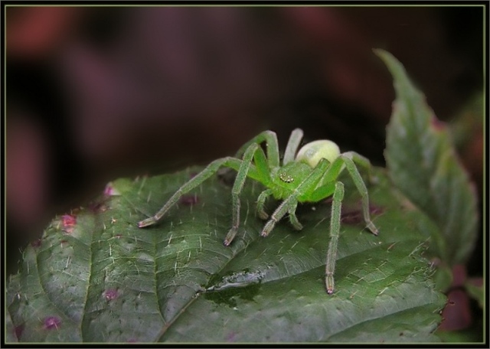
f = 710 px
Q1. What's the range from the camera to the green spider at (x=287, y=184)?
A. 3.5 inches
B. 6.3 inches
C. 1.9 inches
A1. A

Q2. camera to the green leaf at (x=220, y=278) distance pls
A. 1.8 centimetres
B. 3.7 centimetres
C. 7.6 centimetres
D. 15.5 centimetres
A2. C

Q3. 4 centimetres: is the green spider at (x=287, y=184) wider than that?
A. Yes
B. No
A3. B

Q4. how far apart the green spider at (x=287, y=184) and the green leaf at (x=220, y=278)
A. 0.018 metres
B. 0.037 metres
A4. A

